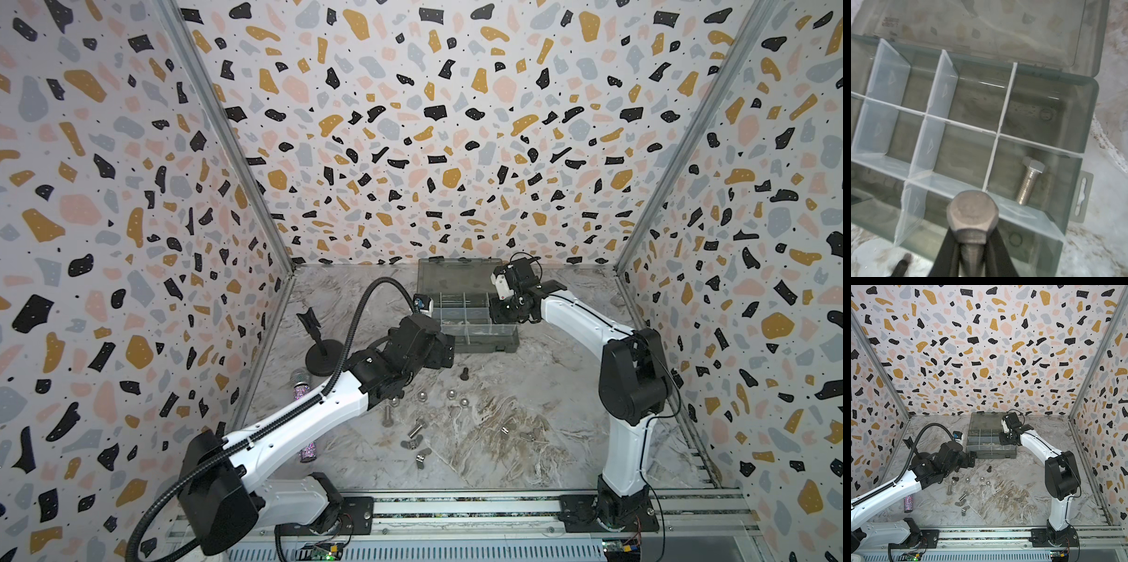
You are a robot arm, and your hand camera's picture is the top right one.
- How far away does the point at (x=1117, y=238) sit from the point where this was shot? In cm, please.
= 18.2
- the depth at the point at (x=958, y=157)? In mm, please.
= 194
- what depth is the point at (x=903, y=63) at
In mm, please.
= 192
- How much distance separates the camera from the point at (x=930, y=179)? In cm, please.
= 15.9
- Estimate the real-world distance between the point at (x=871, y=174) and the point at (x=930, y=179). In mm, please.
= 116
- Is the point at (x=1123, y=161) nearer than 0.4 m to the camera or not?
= Yes
